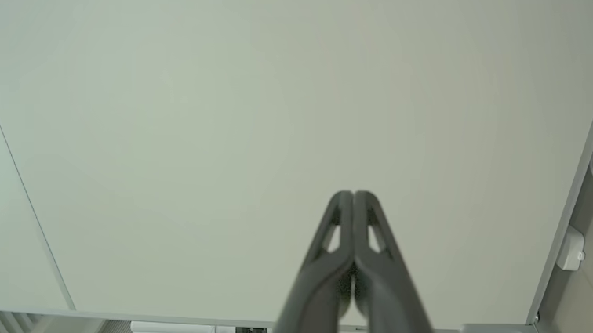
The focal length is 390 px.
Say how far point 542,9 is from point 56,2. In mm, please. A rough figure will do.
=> 802
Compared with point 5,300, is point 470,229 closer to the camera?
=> Yes
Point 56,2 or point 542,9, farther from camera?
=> point 56,2
